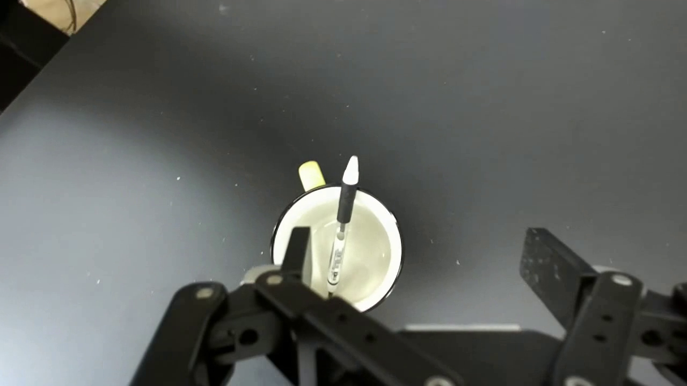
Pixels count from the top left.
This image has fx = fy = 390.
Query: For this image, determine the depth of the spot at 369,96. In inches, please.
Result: Approximately 15.3 inches.
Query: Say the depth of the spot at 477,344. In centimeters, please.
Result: Approximately 9.1 centimeters.
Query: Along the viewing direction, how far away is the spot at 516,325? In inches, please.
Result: Approximately 13.2 inches.
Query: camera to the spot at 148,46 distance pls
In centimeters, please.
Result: Approximately 42.1 centimeters.
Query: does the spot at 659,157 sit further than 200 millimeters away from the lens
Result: Yes.
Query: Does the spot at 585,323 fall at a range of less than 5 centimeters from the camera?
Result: No.
